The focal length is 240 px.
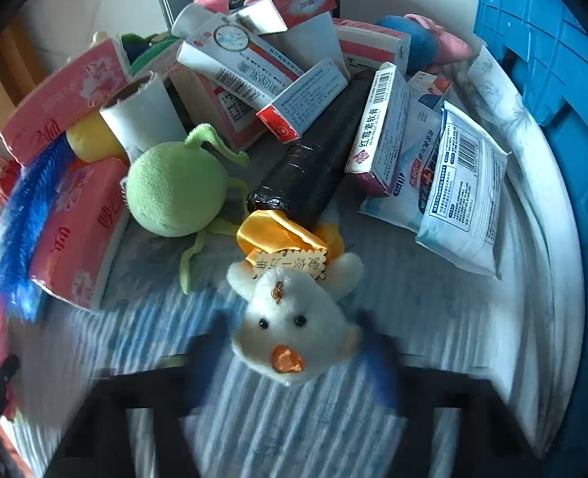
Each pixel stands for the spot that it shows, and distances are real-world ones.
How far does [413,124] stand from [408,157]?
0.033 meters

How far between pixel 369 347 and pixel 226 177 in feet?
0.424

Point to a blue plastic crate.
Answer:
[565, 111]

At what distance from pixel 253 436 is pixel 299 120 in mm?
184

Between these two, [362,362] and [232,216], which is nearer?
[362,362]

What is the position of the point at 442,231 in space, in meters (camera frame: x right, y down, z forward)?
(0.086, -0.005, 0.123)

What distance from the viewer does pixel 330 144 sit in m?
0.137

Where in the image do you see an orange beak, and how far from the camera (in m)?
[287, 359], 0.091 m

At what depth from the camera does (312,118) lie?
0.467 feet

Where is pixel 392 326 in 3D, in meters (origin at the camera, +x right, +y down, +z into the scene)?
(0.054, 0.047, 0.118)

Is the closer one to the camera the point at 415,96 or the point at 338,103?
the point at 338,103

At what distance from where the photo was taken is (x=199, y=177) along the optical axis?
133 mm

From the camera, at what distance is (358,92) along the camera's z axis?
6.11 inches

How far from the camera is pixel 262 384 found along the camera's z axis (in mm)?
111

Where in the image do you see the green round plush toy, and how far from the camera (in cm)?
(176,190), 12.7 cm

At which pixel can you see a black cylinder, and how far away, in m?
(314, 170), 0.129 m

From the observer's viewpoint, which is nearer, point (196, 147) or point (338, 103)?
point (196, 147)

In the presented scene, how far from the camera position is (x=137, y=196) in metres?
0.119

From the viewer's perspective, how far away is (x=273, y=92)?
5.52 inches

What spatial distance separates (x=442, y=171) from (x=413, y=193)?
2.5 cm

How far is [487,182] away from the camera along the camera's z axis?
128mm
